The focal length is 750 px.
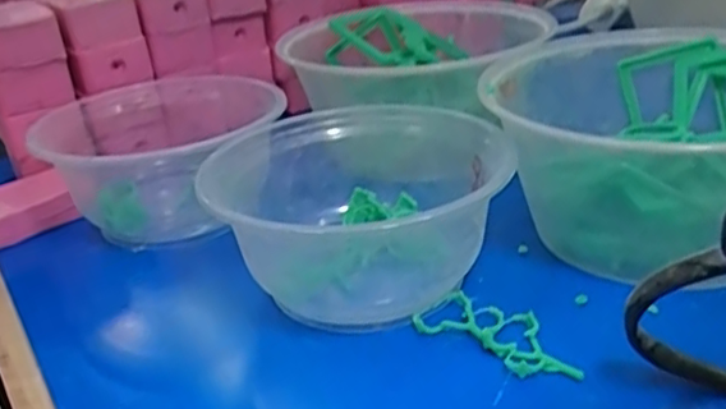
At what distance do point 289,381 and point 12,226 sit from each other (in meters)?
0.190

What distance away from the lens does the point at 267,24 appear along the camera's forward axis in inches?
20.93

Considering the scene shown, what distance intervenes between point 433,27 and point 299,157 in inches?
7.25

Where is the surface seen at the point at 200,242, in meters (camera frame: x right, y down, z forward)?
(-0.087, 0.020, 0.399)

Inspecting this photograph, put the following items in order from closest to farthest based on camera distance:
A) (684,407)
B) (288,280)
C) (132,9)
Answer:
(684,407) → (288,280) → (132,9)

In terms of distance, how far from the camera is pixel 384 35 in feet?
1.686

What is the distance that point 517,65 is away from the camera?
15.04 inches

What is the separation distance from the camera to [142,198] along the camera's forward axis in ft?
1.404

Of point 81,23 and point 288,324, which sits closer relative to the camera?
point 288,324

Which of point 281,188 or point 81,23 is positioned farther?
point 81,23

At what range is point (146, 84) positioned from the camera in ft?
1.524

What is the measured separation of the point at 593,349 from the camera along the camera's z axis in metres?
0.286

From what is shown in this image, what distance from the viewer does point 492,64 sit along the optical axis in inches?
14.55

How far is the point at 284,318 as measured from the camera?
33.2 centimetres

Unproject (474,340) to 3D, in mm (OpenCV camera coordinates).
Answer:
(44, 54, 296)

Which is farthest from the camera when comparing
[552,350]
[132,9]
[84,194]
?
[132,9]

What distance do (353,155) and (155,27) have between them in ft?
0.611

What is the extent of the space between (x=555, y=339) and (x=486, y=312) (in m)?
0.029

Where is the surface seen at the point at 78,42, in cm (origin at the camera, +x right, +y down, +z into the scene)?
(-17.4, -9.9, 45.6)

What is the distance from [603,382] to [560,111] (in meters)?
0.176

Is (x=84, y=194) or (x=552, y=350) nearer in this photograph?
(x=552, y=350)

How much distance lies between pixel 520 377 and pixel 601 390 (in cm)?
2.8

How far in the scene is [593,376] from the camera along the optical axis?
0.892ft
